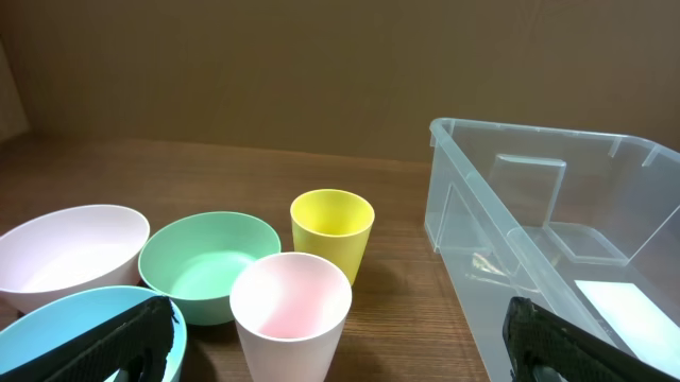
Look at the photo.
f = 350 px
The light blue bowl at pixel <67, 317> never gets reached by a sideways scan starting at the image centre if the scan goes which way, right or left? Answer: right
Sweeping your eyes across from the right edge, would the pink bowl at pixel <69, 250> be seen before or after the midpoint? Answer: after
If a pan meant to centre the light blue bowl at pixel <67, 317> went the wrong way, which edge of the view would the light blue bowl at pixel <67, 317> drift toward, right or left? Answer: left
